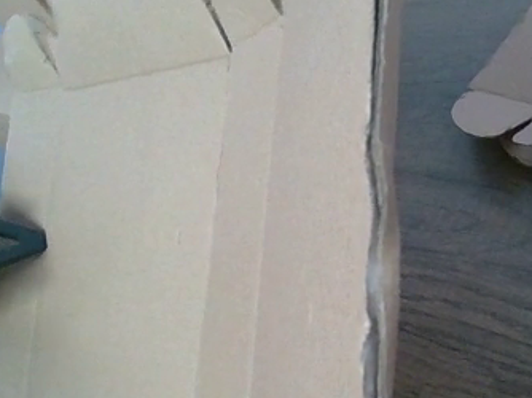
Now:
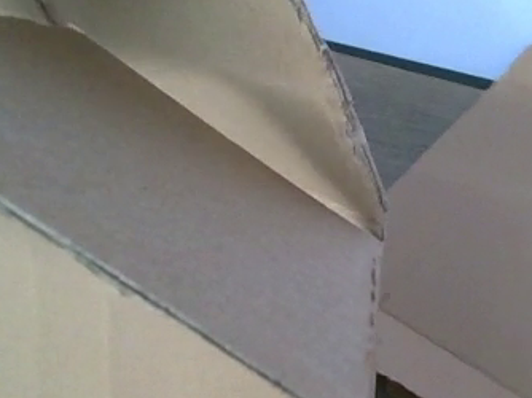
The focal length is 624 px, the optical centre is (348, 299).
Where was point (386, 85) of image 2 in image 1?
out of view
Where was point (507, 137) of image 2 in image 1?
out of view
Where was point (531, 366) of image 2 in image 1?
out of view
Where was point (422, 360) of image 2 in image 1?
out of view
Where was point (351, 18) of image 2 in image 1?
out of view
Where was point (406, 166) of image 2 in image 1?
out of view
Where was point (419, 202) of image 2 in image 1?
out of view
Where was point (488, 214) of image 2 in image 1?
out of view
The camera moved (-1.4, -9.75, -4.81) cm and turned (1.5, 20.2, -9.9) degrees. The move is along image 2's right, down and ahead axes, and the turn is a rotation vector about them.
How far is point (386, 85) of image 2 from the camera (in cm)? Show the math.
Same point in image 1: out of view, so can't triangulate
Depth ≈ 56.1 cm
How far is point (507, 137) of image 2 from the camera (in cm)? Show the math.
Same point in image 1: out of view, so can't triangulate
Depth ≈ 49.9 cm
